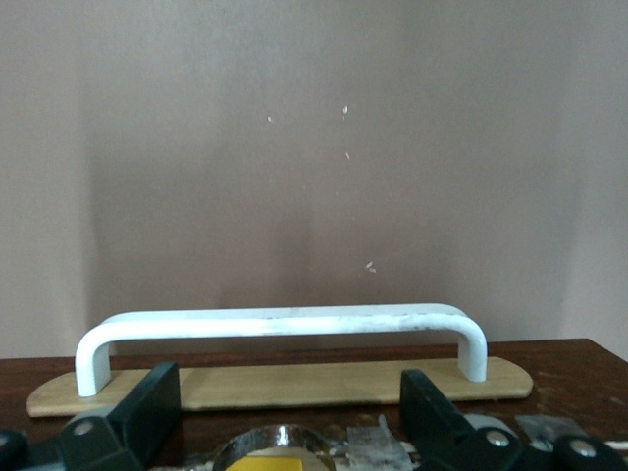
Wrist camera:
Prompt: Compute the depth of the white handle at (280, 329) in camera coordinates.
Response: 168 mm

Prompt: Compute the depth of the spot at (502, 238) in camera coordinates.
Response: 304 mm

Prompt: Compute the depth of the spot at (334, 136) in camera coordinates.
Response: 280 mm

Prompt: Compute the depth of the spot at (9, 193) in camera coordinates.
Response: 280 mm

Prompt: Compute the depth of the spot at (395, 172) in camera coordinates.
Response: 288 mm

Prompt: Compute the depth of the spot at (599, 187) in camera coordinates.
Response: 297 mm

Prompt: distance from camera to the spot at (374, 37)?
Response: 264 mm

